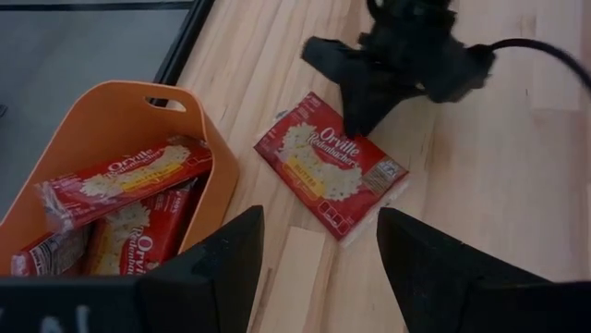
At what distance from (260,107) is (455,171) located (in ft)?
0.83

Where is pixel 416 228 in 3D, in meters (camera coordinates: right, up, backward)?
(0.034, -0.017, -0.085)

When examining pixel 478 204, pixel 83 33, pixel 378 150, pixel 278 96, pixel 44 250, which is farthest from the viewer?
pixel 83 33

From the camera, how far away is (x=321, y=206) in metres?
0.34

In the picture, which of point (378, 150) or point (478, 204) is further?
point (378, 150)

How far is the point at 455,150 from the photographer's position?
0.33 metres

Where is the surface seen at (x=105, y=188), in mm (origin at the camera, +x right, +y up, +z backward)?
(-191, -19, -295)

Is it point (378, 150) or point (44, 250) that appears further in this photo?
point (378, 150)

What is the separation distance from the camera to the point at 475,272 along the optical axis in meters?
0.06

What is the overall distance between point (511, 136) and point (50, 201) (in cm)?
47.1

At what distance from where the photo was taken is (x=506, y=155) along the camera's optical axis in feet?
1.02

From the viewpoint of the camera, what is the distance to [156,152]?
35.4 centimetres

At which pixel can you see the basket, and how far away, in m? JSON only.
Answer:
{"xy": [121, 92], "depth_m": 0.338}

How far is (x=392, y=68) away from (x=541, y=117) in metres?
0.18

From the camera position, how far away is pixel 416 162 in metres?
0.33

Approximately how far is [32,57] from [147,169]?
2.66 m

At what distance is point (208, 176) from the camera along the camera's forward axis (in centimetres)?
34.8

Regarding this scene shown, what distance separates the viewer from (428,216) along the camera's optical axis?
308 mm
